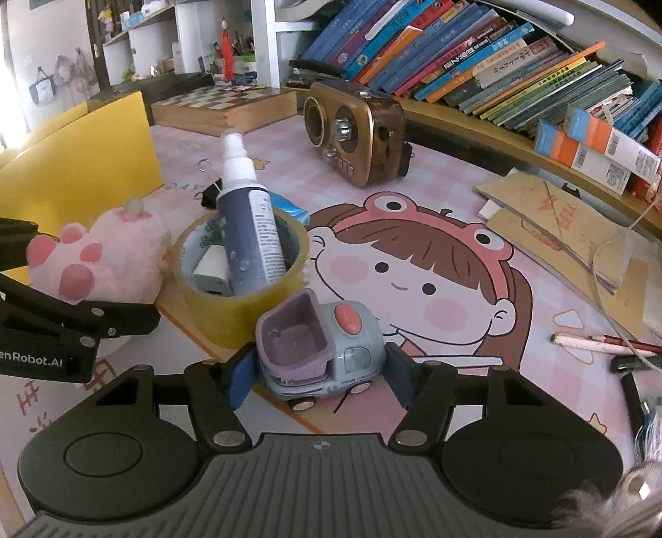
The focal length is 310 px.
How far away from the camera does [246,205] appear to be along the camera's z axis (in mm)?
169

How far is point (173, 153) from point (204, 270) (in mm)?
311

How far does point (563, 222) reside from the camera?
0.796 feet

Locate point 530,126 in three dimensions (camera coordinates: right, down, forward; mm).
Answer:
(301, -213, 328)

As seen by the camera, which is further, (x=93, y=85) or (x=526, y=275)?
(x=93, y=85)

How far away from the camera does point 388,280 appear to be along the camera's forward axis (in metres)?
0.21

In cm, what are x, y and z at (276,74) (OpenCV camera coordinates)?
(-7.8, -36.5, 47.2)

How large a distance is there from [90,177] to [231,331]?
23.7 centimetres

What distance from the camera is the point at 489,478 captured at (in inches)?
1.59

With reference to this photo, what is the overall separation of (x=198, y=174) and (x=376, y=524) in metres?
0.37

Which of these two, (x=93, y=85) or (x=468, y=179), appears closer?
(x=468, y=179)

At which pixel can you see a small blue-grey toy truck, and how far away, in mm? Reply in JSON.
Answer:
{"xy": [322, 348], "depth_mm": 113}

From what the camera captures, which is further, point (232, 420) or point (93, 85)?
point (93, 85)

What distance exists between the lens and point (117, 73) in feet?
3.31

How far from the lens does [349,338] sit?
0.12 meters

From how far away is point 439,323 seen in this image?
0.18 metres

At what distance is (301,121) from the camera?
0.45m

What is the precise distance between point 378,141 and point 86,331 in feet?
0.83
